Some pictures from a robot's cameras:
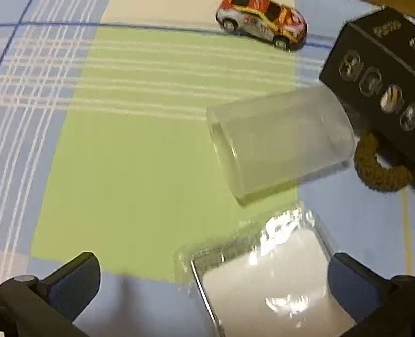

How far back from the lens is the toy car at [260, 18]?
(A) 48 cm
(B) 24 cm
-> (B)
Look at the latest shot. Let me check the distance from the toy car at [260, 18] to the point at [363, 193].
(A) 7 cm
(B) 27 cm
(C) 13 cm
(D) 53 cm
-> (C)
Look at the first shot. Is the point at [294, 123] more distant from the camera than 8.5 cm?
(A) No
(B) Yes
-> (B)
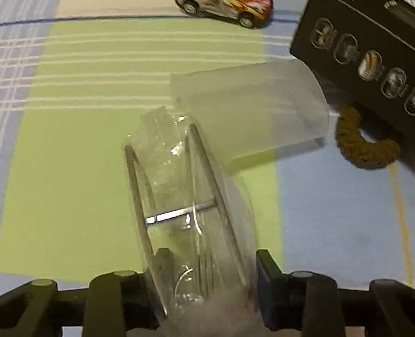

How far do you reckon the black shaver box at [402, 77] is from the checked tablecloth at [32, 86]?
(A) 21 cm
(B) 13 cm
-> (A)
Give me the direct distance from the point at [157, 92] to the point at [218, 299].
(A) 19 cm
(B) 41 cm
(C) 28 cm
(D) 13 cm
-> (D)
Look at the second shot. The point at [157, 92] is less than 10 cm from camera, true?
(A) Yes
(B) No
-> (B)
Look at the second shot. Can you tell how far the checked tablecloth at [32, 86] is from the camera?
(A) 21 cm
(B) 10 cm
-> (A)
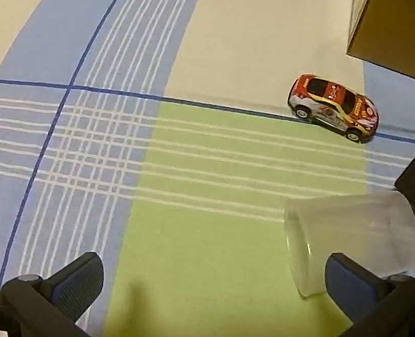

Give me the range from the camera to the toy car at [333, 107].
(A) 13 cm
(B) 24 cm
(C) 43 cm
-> (B)
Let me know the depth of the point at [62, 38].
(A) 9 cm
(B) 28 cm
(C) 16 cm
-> (B)
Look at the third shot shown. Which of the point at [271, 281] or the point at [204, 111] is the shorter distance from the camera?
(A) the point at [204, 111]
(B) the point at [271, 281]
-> (B)
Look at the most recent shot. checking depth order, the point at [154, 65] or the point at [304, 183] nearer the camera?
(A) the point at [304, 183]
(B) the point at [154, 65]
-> (A)
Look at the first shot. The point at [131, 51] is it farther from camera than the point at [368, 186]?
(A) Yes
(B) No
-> (A)
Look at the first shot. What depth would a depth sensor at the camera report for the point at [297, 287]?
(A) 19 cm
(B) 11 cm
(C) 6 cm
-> (A)
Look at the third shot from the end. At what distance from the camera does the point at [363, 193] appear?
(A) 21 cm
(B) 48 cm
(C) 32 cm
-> (A)
